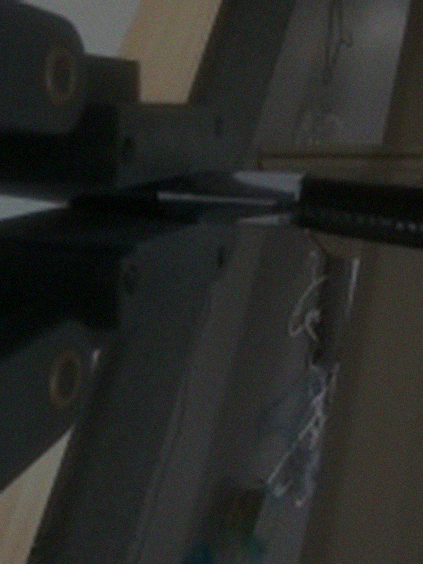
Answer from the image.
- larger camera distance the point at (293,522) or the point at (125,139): The point at (293,522).
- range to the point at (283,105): 1.93 m.
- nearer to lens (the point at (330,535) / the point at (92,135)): The point at (92,135).
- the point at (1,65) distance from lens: 0.06 m.
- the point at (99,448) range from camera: 1.49 m.
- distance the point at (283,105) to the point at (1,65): 1.94 m.
